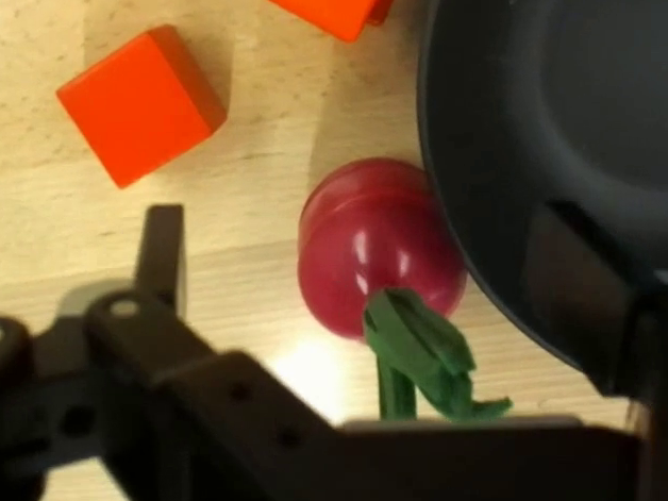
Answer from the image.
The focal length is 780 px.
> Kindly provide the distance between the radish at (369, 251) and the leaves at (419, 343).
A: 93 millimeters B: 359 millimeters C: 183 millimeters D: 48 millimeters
D
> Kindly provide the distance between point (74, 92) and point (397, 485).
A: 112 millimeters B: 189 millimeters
B
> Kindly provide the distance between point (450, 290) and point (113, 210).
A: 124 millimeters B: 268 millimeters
A
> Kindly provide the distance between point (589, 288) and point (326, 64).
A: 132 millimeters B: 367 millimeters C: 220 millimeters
A
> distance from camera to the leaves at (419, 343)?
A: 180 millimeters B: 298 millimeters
A
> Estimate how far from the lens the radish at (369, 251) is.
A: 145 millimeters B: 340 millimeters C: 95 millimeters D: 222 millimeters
D
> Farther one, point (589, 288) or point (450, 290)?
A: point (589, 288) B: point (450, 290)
B
